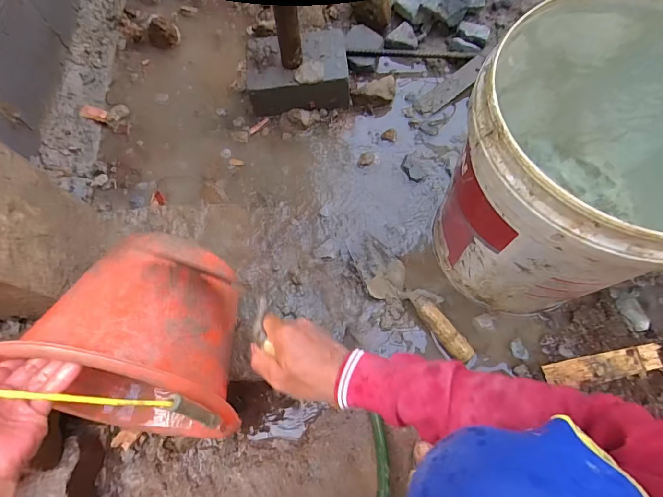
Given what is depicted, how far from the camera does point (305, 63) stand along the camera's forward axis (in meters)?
0.75

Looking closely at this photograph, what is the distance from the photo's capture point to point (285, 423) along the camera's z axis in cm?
60.9

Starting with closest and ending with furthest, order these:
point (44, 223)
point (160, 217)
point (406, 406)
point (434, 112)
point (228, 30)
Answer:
point (406, 406), point (44, 223), point (160, 217), point (434, 112), point (228, 30)

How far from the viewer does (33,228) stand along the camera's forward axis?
53.6 cm

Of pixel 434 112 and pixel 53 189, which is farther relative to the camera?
pixel 434 112

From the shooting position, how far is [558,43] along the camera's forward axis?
477 mm

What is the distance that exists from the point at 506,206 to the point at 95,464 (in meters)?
0.71

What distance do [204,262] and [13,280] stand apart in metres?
0.25

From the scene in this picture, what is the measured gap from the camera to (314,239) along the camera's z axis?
715 mm

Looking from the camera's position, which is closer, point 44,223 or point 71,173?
point 44,223

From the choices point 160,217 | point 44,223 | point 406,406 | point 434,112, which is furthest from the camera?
point 434,112

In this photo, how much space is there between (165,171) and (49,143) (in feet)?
0.75

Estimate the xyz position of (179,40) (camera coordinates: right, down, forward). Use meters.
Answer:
(-0.361, -0.495, 0.911)

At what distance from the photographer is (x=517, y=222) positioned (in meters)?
0.41

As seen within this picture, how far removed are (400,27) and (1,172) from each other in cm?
80.0

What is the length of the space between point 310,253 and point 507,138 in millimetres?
419

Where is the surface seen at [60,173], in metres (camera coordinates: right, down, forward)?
(-0.530, -0.147, 0.749)

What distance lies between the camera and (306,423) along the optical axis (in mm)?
606

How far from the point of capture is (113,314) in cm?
39.7

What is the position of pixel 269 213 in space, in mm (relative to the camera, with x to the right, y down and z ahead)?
(-118, -68, 736)

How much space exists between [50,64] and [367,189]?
0.71 meters

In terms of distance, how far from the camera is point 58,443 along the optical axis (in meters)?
0.57

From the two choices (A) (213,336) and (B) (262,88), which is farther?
(B) (262,88)
